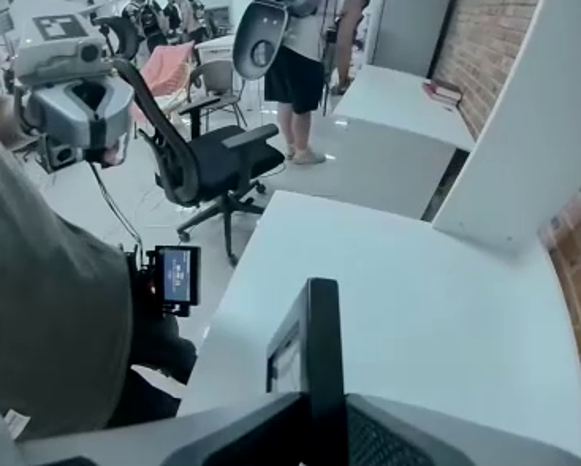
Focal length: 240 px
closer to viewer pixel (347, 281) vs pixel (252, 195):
pixel (347, 281)
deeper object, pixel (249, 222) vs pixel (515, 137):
pixel (249, 222)
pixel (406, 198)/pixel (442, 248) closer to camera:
pixel (442, 248)
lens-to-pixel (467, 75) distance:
42.1 inches
